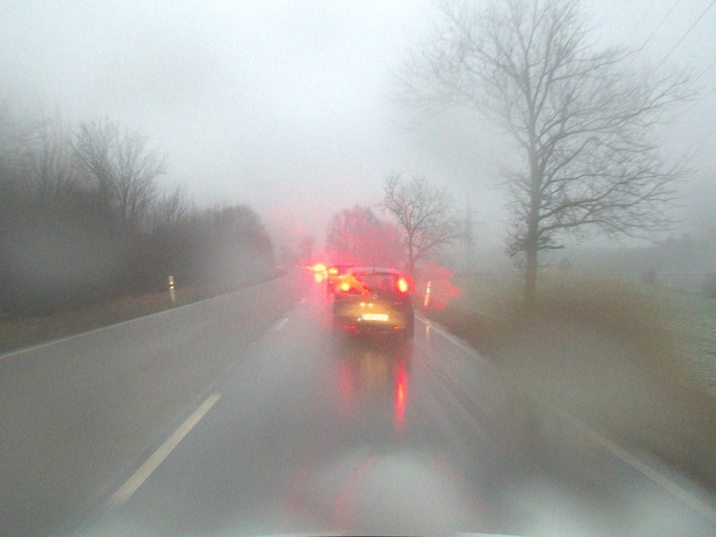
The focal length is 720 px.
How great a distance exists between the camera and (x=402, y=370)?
45.3 feet

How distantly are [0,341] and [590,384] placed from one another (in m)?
11.2

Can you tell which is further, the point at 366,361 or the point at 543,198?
the point at 543,198

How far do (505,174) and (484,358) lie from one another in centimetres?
1654

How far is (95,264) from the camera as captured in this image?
101ft

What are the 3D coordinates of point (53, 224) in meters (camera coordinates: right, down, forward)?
(-11.40, -1.57, 27.12)

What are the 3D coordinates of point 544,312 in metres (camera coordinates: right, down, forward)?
(6.92, 1.56, 26.78)

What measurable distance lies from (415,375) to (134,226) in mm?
61903

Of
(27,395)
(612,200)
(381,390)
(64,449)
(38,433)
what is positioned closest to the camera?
(64,449)

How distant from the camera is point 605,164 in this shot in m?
24.7

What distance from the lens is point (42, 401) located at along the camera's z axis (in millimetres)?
7895

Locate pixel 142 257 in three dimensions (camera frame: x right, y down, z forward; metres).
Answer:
(-11.23, -0.57, 37.79)

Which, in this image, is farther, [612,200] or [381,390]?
[612,200]

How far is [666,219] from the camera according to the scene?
23863 millimetres

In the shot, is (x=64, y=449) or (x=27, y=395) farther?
(x=27, y=395)

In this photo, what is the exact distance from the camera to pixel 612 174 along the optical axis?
82.7ft

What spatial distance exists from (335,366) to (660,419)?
7.41 m

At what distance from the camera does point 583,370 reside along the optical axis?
31.2 ft

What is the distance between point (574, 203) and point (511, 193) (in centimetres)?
496

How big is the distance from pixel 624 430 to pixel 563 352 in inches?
195

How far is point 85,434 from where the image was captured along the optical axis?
667cm

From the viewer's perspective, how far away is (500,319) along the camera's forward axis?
16.5m

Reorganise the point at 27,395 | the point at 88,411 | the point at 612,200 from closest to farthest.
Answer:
the point at 88,411
the point at 27,395
the point at 612,200
